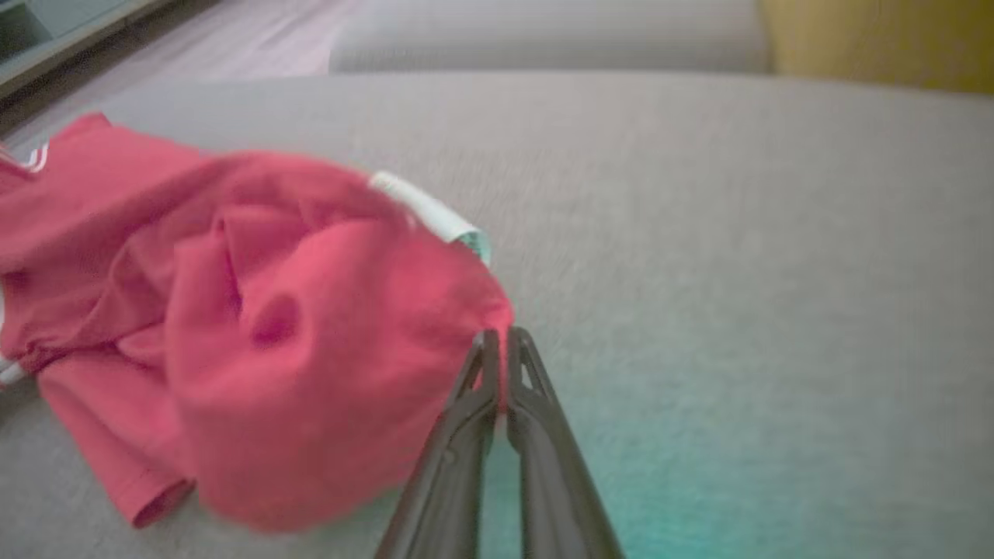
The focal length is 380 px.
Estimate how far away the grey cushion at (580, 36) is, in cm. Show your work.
Actual span ≈ 51.6 cm
Opposite edges: (338, 36), (765, 36)
Span in pixels = 765 - 338 = 427 px
Depth = focal length * actual span / span in pixels = 380 * 51.6 / 427 = 45.9 cm
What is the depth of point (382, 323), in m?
0.102
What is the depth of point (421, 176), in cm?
20.5
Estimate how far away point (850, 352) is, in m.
0.125
